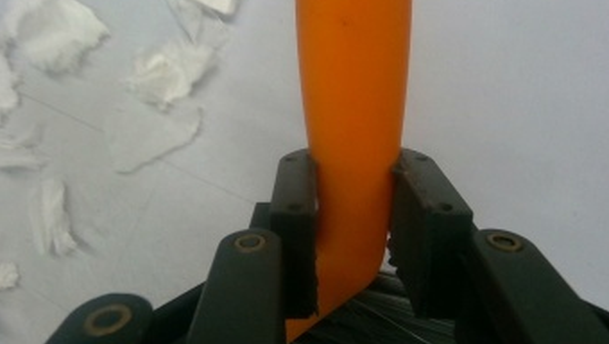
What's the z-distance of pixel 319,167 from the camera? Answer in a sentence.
Pixel 319,167 has a depth from the camera of 3.9 in.
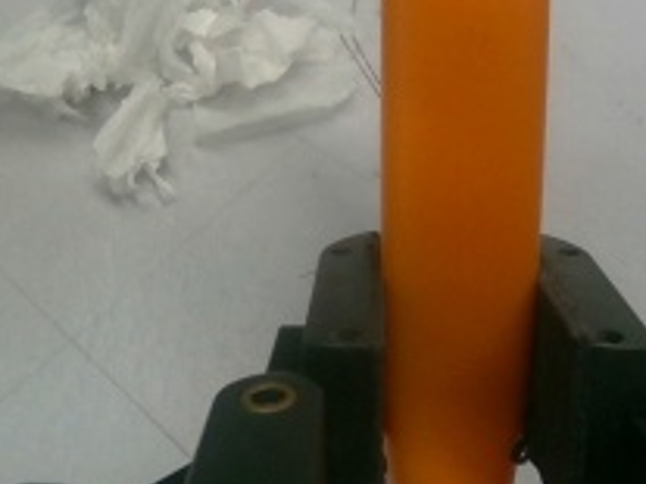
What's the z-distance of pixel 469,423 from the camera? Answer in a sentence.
Pixel 469,423 has a depth from the camera of 3.6 in.
